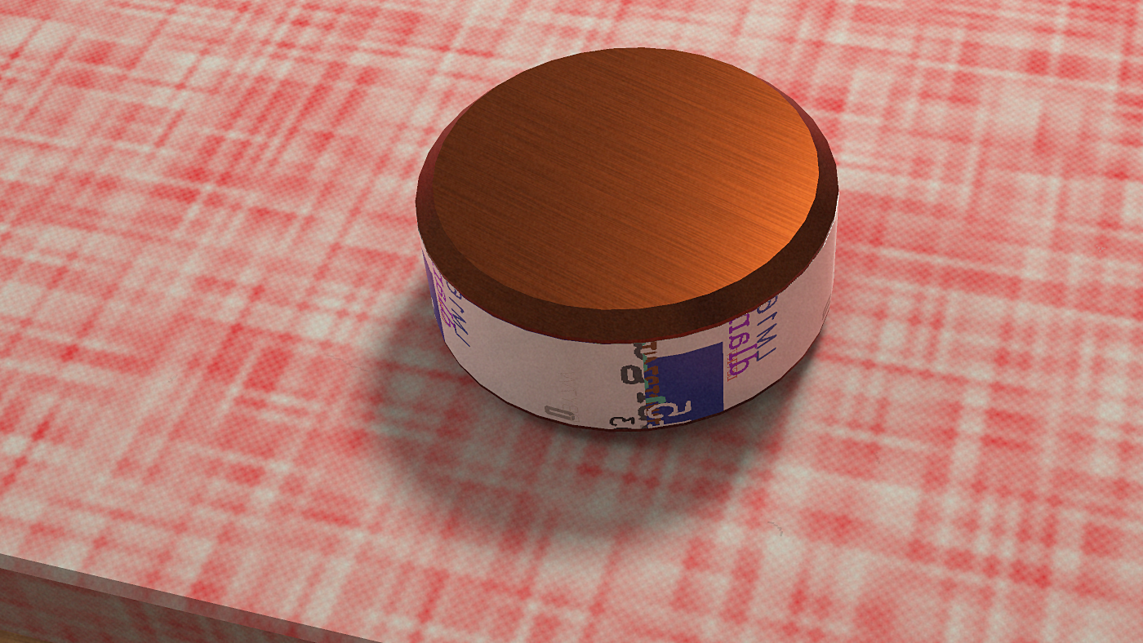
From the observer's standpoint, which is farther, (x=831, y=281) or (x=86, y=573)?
(x=831, y=281)

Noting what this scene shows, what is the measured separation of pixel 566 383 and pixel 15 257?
0.142 meters

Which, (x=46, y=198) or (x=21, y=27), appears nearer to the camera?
(x=46, y=198)

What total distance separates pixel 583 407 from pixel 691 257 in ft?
0.119

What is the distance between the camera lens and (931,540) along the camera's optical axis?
1.018ft

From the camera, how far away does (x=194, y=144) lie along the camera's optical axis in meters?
0.402

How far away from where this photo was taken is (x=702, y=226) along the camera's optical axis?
1.053 feet

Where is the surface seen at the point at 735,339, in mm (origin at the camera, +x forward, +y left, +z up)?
(315, -31, -3)

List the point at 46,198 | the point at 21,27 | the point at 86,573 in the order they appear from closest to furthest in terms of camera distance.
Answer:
the point at 86,573
the point at 46,198
the point at 21,27

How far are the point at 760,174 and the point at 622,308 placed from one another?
1.74 inches

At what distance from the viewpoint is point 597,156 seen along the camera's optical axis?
0.337 metres

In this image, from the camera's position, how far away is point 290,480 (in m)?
0.331

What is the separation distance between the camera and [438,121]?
402mm

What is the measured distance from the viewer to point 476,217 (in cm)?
32.7

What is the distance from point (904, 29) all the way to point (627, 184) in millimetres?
117

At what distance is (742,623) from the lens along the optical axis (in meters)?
0.301

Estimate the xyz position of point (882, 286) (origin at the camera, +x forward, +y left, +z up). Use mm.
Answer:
(355, -66, 8)

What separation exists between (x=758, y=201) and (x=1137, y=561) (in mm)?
97

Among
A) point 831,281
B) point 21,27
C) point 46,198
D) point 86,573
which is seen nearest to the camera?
point 86,573

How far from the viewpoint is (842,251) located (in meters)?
0.362

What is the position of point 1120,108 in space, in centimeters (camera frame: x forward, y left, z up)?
(38.7, -12.7, 4.9)

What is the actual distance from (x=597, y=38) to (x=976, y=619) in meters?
0.185

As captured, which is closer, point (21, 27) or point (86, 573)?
point (86, 573)
